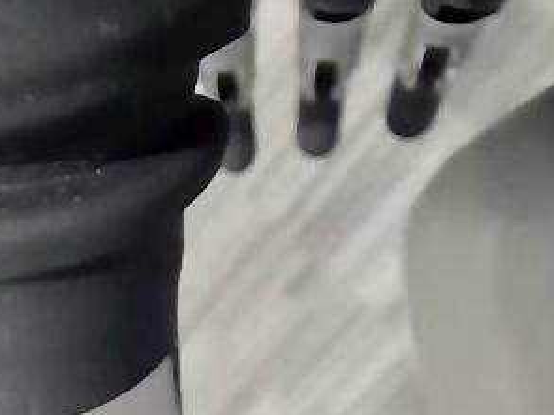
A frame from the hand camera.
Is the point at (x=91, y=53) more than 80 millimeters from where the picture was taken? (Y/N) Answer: N
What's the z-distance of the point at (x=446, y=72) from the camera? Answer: 160 millimeters
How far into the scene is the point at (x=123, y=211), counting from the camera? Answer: 60 millimeters
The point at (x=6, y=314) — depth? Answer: 61 millimeters
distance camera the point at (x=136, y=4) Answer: 52 millimeters
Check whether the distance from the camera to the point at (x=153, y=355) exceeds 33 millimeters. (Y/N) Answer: Y
